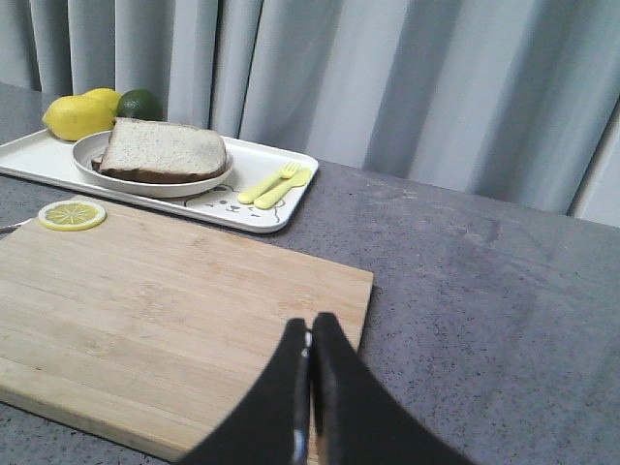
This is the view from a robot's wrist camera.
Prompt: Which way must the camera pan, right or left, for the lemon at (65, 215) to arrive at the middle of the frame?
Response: Left.

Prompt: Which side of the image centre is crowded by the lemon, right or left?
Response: Left.

